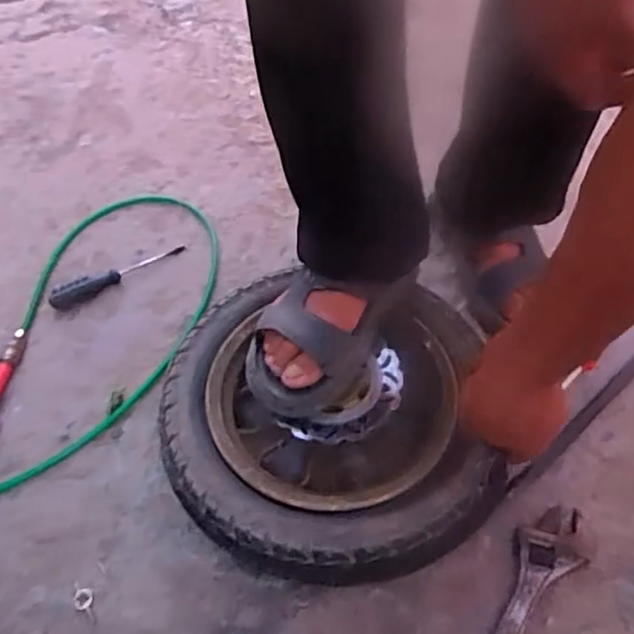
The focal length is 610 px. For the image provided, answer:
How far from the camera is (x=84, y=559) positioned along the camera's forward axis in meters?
0.642

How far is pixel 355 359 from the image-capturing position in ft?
2.104

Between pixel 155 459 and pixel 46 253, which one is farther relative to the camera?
pixel 46 253

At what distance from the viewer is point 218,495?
0.587 m

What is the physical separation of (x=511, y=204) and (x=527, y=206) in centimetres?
2.0

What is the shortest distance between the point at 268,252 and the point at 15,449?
1.355 ft

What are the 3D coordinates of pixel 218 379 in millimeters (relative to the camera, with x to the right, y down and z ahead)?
(-111, 70, 683)

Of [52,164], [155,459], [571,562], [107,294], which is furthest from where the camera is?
[52,164]

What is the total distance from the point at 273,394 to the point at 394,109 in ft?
1.094

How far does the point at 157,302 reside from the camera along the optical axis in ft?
2.695

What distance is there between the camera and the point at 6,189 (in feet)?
3.181

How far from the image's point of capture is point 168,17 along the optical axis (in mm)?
1311

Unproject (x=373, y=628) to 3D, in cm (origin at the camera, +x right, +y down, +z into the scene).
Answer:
(5.5, 30.4, 59.1)

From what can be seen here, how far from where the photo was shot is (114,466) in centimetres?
69.5

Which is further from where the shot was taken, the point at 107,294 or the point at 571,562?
the point at 107,294

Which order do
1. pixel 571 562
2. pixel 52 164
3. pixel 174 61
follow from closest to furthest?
pixel 571 562, pixel 52 164, pixel 174 61

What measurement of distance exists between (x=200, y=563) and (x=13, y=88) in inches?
39.00

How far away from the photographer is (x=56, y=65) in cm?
118.9

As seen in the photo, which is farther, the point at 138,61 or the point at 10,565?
the point at 138,61

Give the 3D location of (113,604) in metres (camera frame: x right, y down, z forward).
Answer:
(-0.207, 0.292, 0.616)

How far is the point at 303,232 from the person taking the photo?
0.701 meters

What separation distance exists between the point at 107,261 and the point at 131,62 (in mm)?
510

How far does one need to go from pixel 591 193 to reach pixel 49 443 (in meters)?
0.640
